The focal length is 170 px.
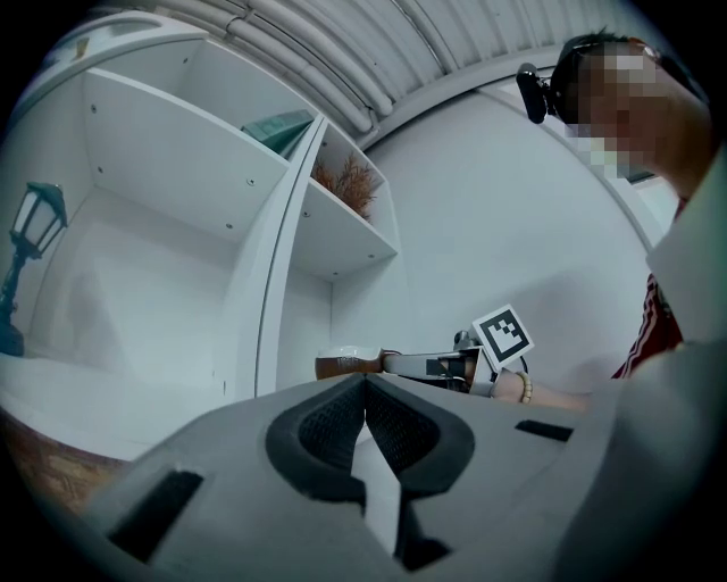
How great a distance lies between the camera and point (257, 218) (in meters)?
0.221

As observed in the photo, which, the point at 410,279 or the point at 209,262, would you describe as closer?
the point at 209,262

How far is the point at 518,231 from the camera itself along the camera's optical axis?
406mm

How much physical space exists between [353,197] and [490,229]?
442 millimetres

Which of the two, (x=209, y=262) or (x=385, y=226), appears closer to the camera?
(x=209, y=262)

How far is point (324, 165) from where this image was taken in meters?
0.445

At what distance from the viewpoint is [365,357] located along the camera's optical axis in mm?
222

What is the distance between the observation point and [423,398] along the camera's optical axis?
69 mm

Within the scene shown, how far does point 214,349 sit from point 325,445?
311 mm

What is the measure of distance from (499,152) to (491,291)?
0.615m

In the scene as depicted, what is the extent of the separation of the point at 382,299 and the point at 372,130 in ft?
3.526

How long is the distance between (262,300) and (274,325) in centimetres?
2.4

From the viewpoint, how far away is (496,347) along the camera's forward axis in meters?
0.166

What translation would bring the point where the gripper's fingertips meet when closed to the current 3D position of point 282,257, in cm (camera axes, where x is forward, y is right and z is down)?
(5.1, -9.0, -8.6)

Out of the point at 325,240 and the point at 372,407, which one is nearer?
the point at 372,407

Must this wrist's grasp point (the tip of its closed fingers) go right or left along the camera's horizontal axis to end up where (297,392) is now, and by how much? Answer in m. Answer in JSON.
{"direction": "left", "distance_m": 0.041}

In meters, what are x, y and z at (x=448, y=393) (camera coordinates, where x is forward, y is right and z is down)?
(0.071, 0.041, 0.051)

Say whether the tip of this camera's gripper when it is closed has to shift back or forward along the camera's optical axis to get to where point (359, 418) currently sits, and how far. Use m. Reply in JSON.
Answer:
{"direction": "back", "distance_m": 0.018}

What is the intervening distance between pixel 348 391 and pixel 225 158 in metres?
0.307

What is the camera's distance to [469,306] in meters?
0.455

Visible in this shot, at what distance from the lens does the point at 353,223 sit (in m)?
0.310

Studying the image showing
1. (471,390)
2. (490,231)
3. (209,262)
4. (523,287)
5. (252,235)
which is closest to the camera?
(471,390)

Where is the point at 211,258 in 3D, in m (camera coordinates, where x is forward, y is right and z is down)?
(0.279, -0.310, -0.063)

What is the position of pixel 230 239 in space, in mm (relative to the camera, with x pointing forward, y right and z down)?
(310, -292, -109)

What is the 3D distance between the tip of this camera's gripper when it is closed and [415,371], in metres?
0.126

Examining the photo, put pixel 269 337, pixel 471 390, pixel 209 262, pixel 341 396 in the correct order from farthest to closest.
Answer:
1. pixel 209 262
2. pixel 471 390
3. pixel 269 337
4. pixel 341 396

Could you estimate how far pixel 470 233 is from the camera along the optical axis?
19.99 inches
